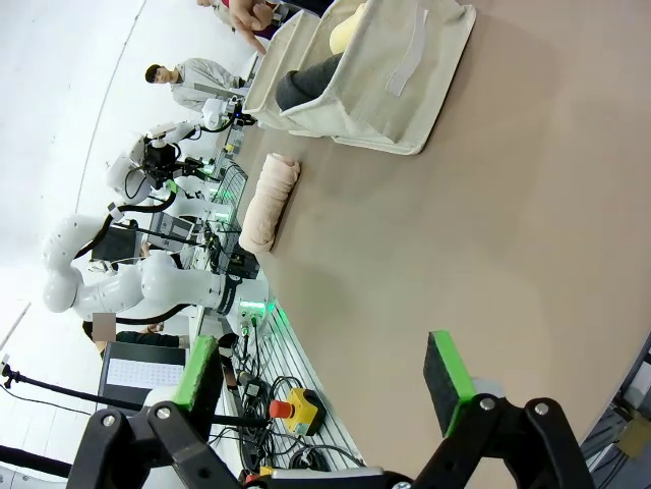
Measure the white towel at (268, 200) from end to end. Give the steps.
Physical size ≈ 21.4 cm
Edge pixels: (250, 252), (285, 157)
Apparent size = √((285 − 250)² + (252 − 157)²) = 101 px
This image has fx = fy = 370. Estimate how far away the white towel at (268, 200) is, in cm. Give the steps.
Depth = focal length × physical size / apparent size = 370 × 21.4 / 101 = 78.4 cm
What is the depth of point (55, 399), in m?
2.763
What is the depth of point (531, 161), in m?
0.278
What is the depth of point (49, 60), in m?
3.794
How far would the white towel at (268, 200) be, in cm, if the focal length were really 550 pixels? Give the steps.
Depth = focal length × physical size / apparent size = 550 × 21.4 / 101 = 116.5 cm
